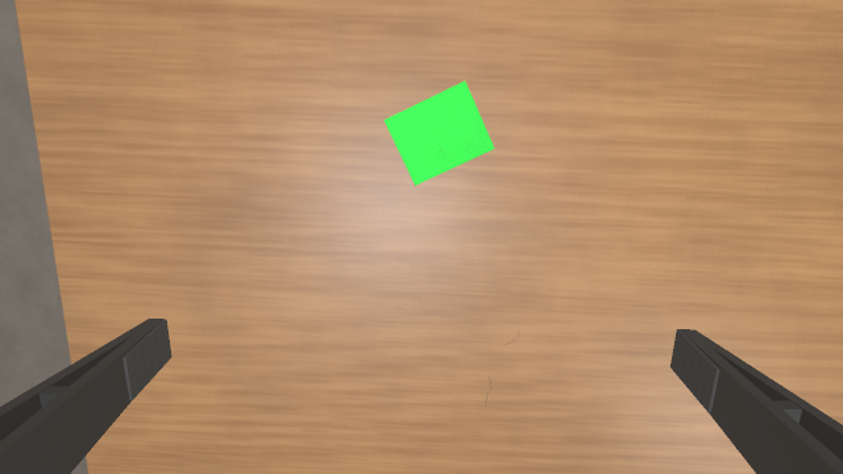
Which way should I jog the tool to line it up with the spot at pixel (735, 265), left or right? right
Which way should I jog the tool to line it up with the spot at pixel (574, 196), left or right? right
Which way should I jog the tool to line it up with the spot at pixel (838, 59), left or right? right
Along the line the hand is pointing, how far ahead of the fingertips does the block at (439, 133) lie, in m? about 0.139 meters
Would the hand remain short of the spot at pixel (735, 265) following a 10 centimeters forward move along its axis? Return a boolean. true
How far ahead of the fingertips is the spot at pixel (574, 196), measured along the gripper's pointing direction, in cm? about 16.3 centimeters
